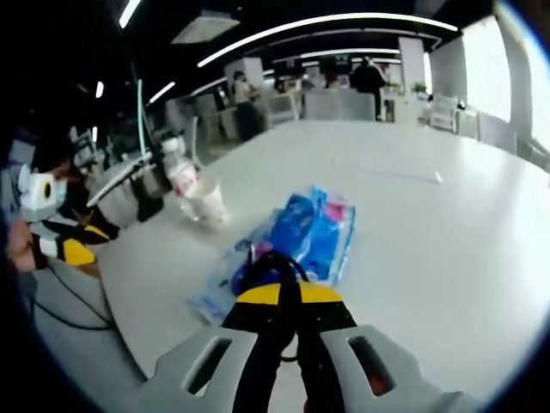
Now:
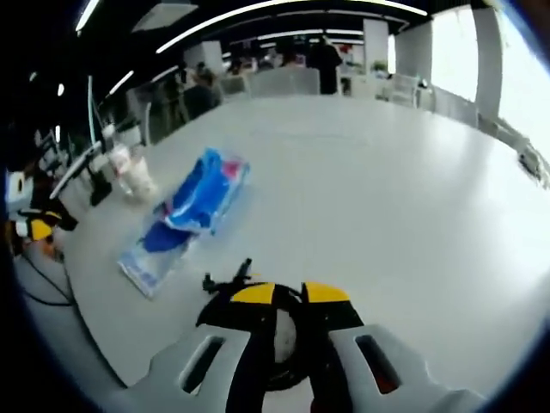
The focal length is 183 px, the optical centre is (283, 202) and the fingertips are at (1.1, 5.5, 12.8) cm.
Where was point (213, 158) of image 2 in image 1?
[321, 199]
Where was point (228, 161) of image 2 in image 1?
[332, 202]
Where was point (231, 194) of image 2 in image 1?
[344, 241]
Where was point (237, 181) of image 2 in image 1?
[347, 227]
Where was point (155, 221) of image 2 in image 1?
[244, 262]
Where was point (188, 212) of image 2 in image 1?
[303, 260]
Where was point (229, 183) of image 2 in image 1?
[337, 228]
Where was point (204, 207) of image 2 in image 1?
[318, 256]
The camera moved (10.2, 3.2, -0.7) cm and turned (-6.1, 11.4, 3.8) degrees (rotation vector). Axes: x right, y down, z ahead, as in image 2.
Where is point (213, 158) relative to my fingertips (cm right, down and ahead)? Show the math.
Match in image 1: (321, 199)
Lens distortion: too large to triangulate
Depth by eye ≈ 23.8 cm
Right of the camera ≈ -9.8 cm
Down from the camera ≈ -6.1 cm
From the fingertips = (right, down, depth) − fingertips = (-9.8, -6.1, 23.8) − (1.1, 5.5, 12.8) = (-10.9, -11.6, 11.0) cm
If I closed now, would that point be between the fingertips? no
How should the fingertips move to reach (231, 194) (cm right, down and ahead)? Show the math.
Match in image 1: (344, 241)
Lens distortion: small
Without the rotation = (344, 241) rotated by (6.1, -11.4, -3.8) degrees = (307, 217)
Parallax in x = 307 − 231 = 76 px
Pixels from centre = 307 − 283 = 24 px
Depth = (focal length × move right − pixels from centre × move ahead) / parallax = (183 × 10.2 − 24 × (-0.7)) / 76 = (1866.6 − (-16.8)) / 76 = 1883.4 / 76 = 24.8 cm
Right of the camera ≈ -7.3 cm
Down from the camera ≈ -1.2 cm
From the fingertips = (right, down, depth) − fingertips = (-7.3, -1.2, 24.8) − (1.1, 5.5, 12.8) = (-8.4, -6.7, 12.0) cm
If I closed now, would that point be between the fingertips? no
